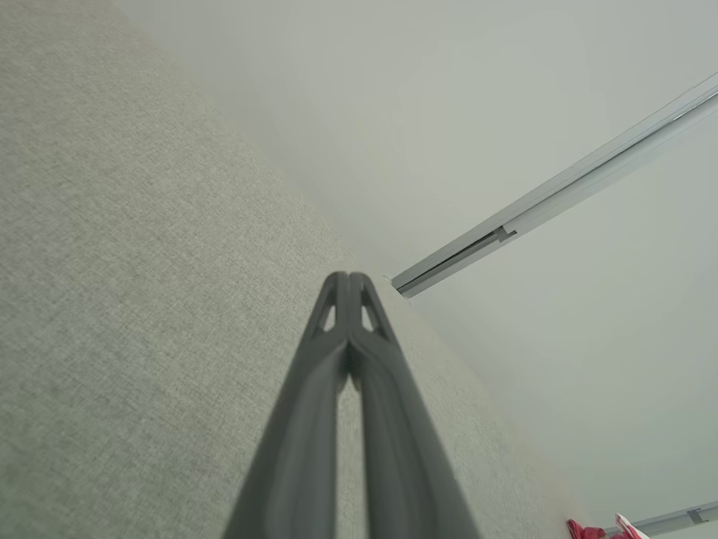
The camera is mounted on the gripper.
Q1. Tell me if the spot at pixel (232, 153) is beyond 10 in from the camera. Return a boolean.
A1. true

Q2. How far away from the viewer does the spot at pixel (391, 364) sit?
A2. 2.9 in

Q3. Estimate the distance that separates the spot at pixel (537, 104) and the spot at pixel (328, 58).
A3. 14.0 in

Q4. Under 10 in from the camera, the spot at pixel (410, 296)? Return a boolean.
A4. false

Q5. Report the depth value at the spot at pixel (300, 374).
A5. 2.8 in

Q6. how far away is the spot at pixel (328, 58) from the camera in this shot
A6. 23.5 in

